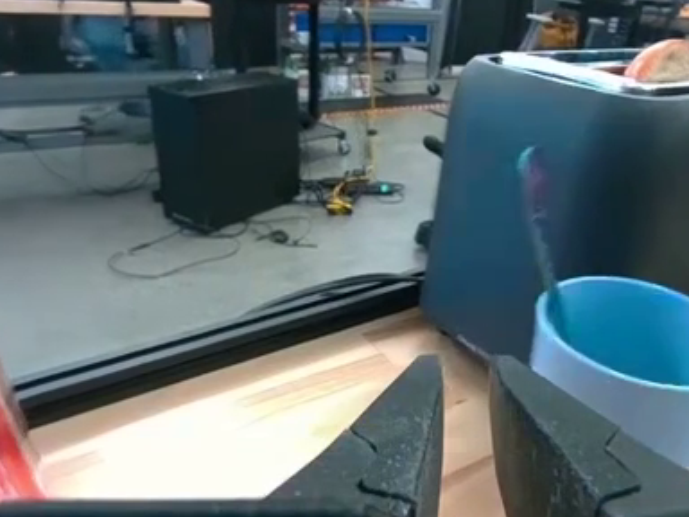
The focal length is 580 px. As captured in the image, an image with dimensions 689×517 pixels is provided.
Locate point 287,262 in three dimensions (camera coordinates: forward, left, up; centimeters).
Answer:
(222.6, 20.3, -1.8)

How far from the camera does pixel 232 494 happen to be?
0.879ft

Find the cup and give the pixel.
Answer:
[636,363]

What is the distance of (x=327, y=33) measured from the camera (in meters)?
3.52

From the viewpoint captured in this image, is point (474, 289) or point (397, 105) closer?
point (474, 289)

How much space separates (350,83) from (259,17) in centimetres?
72.5

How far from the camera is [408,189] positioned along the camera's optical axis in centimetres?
301.6

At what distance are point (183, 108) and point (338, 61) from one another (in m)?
1.62

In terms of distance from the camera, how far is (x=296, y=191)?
283.0cm

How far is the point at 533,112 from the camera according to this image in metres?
0.27

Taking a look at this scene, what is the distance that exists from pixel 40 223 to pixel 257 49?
1.46 m

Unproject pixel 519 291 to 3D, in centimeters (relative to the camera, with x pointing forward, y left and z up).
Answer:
(29.6, -9.2, -1.7)

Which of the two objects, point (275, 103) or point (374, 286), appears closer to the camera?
point (374, 286)

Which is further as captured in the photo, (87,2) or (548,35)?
(548,35)

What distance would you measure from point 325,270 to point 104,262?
30.71 inches

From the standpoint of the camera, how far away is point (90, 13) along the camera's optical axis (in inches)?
87.31

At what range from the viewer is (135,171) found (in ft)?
9.71

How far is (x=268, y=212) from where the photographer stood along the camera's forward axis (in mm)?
2666
